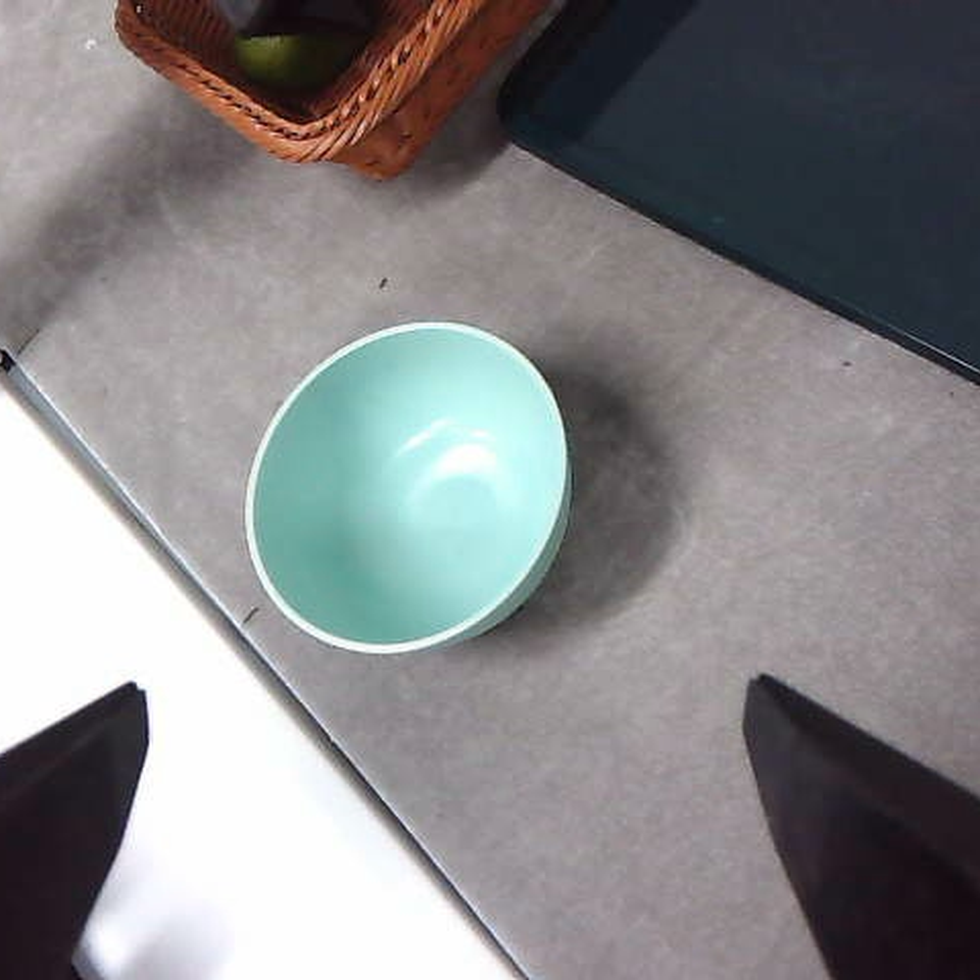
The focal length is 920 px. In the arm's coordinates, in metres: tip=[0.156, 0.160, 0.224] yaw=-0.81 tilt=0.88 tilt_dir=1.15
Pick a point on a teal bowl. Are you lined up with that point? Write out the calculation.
Teal bowl: pixel (413, 493)
Spot straight below the gripper: (708, 823)
Gap right in the image ≈ -0.100 m
Gap up in the image ≈ 0.126 m
Image right, in the arm's axes = (cos(yaw), sin(yaw)) = (cos(-0.81), sin(-0.81)) = (0.689, -0.724)
Image up, in the arm's axes = (-sin(yaw), cos(yaw)) = (0.724, 0.689)
Move = gap right × image right + gap up × image up = -0.100 × (0.689, -0.724) + 0.126 × (0.724, 0.689) = (0.022, 0.159) m
Target = tip + move = (0.156, 0.160) + (0.022, 0.159) = (0.178, 0.319) m
Distance to move = √(0.022² + 0.159²) = 0.161 m
Lined up (within 0.02 m)? 0.161 ≥ 0.02, so no
